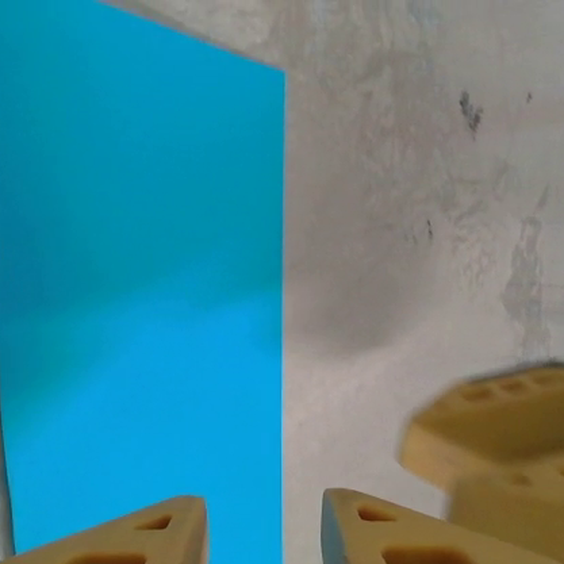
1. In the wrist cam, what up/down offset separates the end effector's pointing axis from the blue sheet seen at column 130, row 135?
Up: 2.2 in.
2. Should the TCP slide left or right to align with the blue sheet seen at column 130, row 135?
Left.
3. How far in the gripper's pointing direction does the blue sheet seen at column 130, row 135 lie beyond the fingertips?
Around 2.5 in.
